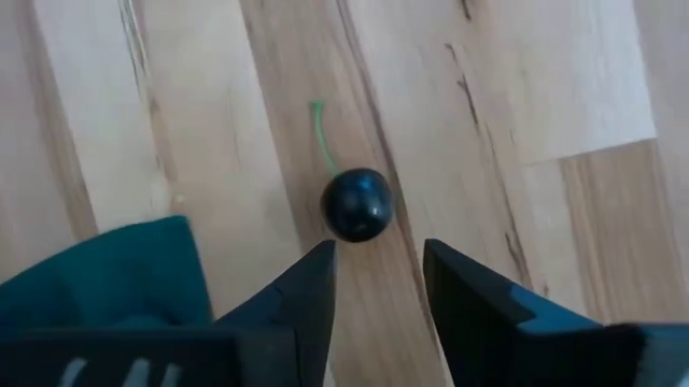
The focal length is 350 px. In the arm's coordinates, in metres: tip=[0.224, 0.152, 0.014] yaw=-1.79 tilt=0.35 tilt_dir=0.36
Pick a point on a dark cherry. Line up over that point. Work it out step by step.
Dark cherry: at (357, 205)
Where the gripper would land: (390, 240)
Offset right in the picture ≈ -0.009 m
Offset up in the picture ≈ 0.014 m
Picture right, in the arm's axes = (cos(yaw), sin(yaw)) = (cos(-1.79), sin(-1.79)) = (-0.217, -0.976)
Picture up, in the arm's axes = (-sin(yaw), cos(yaw)) = (0.976, -0.217)
Move = offset right × picture right + offset up × picture up = -0.009 × (-0.217, -0.976) + 0.014 × (0.976, -0.217) = (0.016, 0.006) m
Goal = tip + move = (0.224, 0.152) + (0.016, 0.006) = (0.240, 0.158) m
Length of the move = √(0.016² + 0.006²) = 0.017 m
Already lined up (within 0.02 m)? 0.017 < 0.02, so yes
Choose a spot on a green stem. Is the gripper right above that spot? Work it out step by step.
Green stem: at (317, 105)
Where the gripper would land: (390, 240)
Offset right in the picture ≈ -0.029 m
Offset up in the picture ≈ 0.051 m
Picture right, in the arm's axes = (cos(yaw), sin(yaw)) = (cos(-1.79), sin(-1.79)) = (-0.217, -0.976)
Picture up, in the arm's axes = (-sin(yaw), cos(yaw)) = (0.976, -0.217)
Move = offset right × picture right + offset up × picture up = -0.029 × (-0.217, -0.976) + 0.051 × (0.976, -0.217) = (0.056, 0.017) m
Goal = tip + move = (0.224, 0.152) + (0.056, 0.017) = (0.280, 0.169) m
Length of the move = √(0.056² + 0.017²) = 0.059 m
Lined up (within 0.02 m)? 0.059 ≥ 0.02, so no
